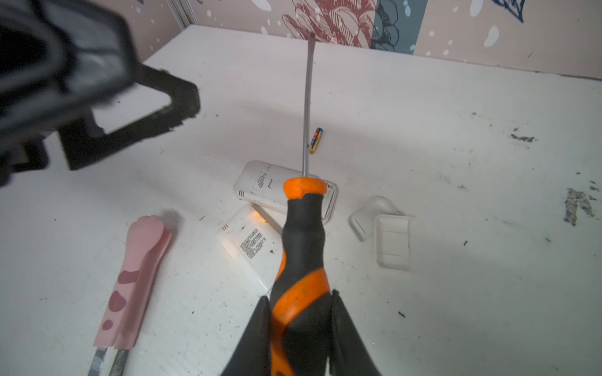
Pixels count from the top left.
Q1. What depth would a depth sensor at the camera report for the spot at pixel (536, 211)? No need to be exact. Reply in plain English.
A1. 23 cm or so.

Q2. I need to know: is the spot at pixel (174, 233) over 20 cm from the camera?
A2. yes

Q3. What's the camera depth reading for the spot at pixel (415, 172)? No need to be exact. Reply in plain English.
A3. Somewhere near 27 cm.

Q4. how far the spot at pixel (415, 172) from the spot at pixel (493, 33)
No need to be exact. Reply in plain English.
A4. Around 29 cm, point to point.

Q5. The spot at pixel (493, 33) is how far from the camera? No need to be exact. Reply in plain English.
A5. I'd estimate 35 cm.

